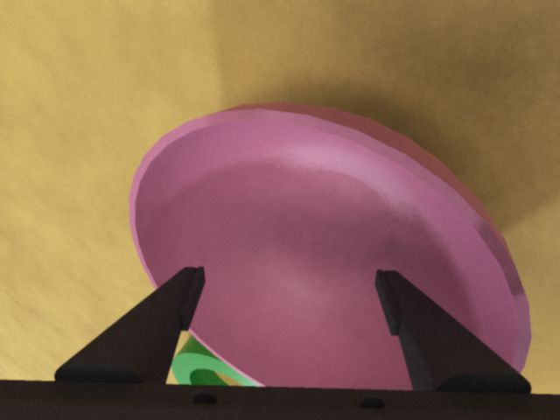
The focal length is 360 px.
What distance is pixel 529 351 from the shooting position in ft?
0.552

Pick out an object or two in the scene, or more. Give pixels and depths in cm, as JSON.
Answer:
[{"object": "bowl", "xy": [318, 243], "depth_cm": 18.1}]

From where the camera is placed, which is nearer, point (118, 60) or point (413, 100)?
point (413, 100)

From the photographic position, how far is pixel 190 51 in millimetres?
155

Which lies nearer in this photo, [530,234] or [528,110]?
[528,110]

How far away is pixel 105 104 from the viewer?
7.69 inches

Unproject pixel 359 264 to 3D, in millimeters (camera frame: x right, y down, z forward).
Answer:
(39, 27, 177)

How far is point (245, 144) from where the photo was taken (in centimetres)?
14.8

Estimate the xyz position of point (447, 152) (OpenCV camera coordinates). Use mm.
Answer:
(62, -21, 134)

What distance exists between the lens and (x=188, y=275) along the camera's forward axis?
122 mm

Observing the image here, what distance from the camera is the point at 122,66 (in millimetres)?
176

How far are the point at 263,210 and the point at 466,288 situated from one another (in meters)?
0.095

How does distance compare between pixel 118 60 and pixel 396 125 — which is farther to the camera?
pixel 118 60

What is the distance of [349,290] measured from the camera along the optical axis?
0.615 ft

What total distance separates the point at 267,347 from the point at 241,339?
15 mm

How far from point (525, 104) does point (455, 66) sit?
0.082ft

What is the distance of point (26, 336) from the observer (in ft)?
1.767

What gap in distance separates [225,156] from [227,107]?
0.026m
